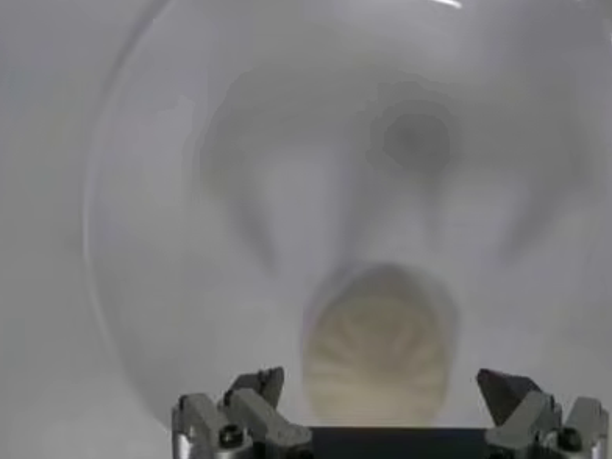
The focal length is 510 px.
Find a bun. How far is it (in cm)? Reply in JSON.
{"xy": [381, 344], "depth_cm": 29.3}
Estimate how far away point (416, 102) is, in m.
0.281
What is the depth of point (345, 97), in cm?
27.5
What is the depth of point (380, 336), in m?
0.293
